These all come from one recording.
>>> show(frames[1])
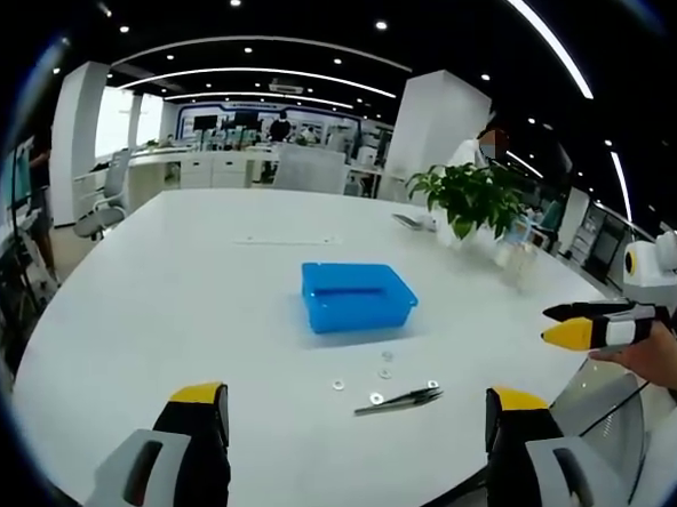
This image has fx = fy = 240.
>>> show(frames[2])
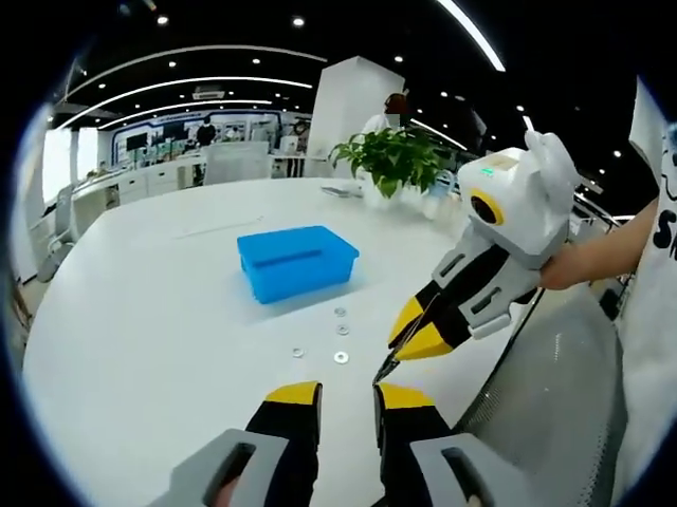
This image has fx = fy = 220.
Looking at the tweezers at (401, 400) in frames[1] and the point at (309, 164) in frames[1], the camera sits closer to the tweezers at (401, 400) in frames[1].
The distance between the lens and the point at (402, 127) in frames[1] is 307 cm.
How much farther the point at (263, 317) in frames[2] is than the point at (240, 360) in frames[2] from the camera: 6 cm.
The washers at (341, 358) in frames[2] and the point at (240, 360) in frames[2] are 12 cm apart.
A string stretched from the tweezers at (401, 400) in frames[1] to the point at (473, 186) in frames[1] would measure 64 cm.
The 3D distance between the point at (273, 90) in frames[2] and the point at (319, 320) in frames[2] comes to 553 cm.
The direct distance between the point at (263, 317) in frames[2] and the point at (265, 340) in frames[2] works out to 4 cm.
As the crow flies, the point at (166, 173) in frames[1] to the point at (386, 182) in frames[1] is 334 cm.
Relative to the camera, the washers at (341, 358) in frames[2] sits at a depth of 24 cm.
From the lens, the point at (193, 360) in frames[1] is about 25 cm away.
